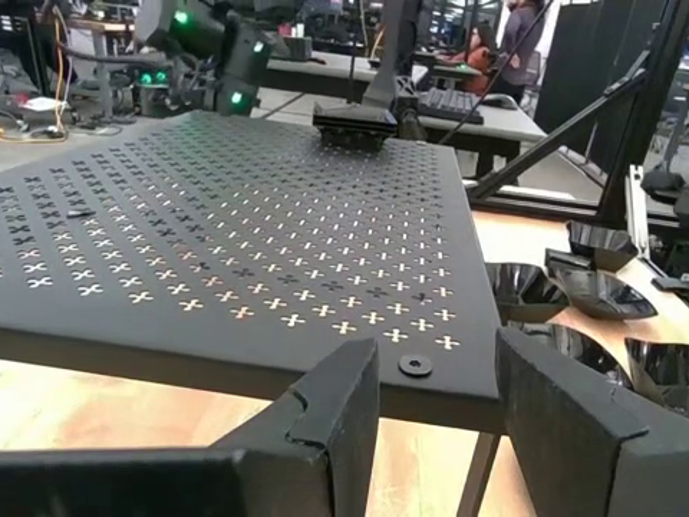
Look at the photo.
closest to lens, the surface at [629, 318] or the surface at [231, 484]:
The surface at [231, 484].
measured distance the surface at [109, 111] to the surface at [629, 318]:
517.7 centimeters.
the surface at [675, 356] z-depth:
35.2 centimeters.
